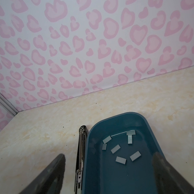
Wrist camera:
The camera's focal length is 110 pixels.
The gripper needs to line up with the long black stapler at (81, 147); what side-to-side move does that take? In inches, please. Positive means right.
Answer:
-3.0
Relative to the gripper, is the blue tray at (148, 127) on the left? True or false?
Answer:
false
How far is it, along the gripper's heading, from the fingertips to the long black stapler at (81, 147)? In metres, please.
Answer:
0.166
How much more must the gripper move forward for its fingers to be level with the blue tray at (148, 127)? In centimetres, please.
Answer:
13.5
